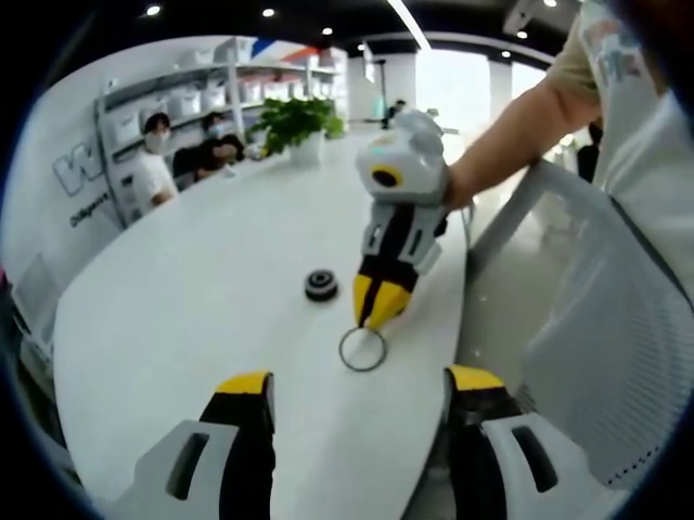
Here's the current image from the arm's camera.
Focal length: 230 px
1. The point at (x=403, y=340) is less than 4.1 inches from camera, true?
No.
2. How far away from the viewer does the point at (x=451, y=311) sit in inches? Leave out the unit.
10
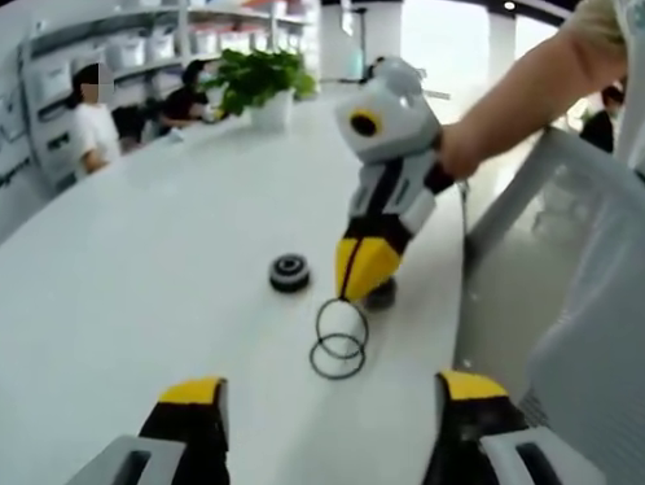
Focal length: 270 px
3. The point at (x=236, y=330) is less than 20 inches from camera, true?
Yes.
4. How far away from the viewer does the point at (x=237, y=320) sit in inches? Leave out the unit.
10
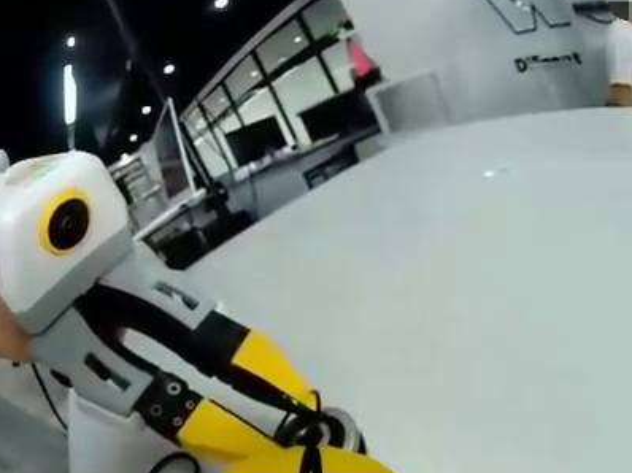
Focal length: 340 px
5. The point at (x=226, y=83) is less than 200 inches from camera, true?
Yes.
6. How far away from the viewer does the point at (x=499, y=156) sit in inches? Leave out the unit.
19
